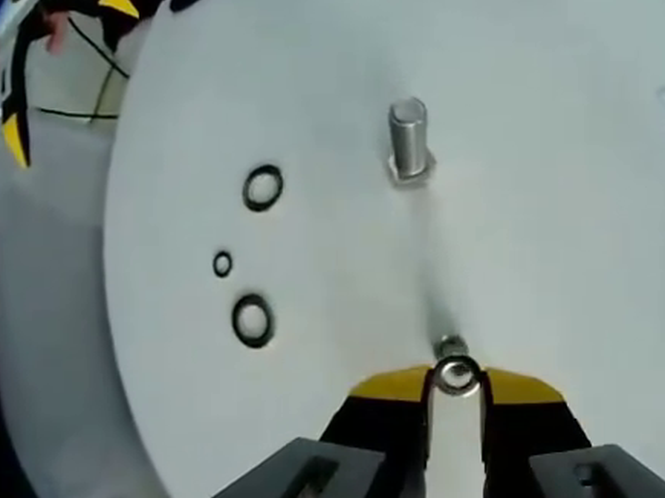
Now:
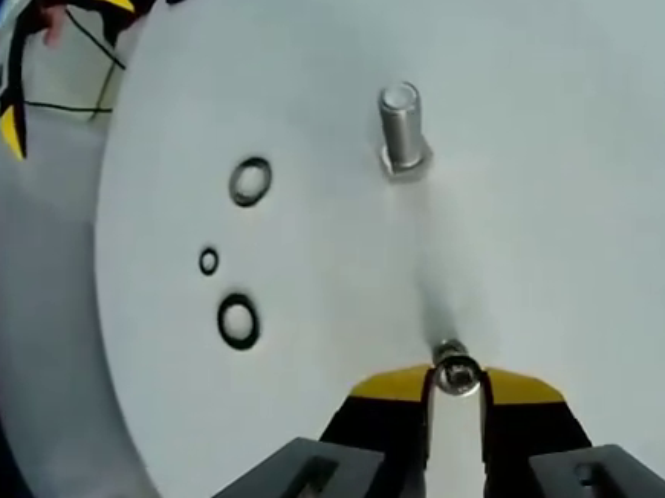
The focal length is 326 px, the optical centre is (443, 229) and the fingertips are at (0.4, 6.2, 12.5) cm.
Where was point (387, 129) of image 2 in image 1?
[395, 140]
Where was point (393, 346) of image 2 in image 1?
[395, 347]
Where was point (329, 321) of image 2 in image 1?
[339, 320]
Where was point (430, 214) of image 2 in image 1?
[432, 220]
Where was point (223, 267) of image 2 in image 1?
[237, 269]
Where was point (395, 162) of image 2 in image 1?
[401, 170]
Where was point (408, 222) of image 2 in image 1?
[412, 227]
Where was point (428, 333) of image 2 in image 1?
[430, 335]
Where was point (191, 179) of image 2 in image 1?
[203, 185]
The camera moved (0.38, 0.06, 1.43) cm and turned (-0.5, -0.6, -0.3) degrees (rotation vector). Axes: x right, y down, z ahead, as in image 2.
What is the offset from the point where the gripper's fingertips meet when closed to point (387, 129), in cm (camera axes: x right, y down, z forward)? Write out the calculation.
Same point in image 1: (395, 140)
Lens distortion: small
Without the rotation = (395, 140) rotated by (0.5, 0.6, 0.3) degrees = (399, 137)
Shift in x = 399 − 387 = 12 px
Pixels from centre = 399 − 443 = -44 px
Depth = (focal length × move right − pixels from centre × move ahead) ÷ shift = (326 × 0.38 − (-44) × 1.43) ÷ 12 = (123.88 − (-62.92)) ÷ 12 = 186.8 ÷ 12 = 15.6 cm
Right of the camera ≈ -2.8 cm
Down from the camera ≈ -5.1 cm
Offset = (right, down, depth) − fingertips = (-2.8, -5.1, 15.6) − (0.4, 6.2, 12.5) = (-3.2, -11.3, 3.1) cm
Between the fingers? no
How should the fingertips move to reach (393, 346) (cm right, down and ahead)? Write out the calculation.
Same point in image 1: (395, 347)
Lens distortion: small
Without the rotation = (395, 347) rotated by (0.5, 0.6, 0.3) degrees = (398, 343)
Shift in x = 398 − 393 = 5 px, too small to triangulate
Depth ≈ 17.0 cm
Right of the camera ≈ -2.8 cm
Down from the camera ≈ 6.4 cm
Offset = (right, down, depth) − fingertips = (-2.8, 6.4, 17.0) − (0.4, 6.2, 12.5) = (-3.2, 0.2, 4.5) cm
Between the fingers? no
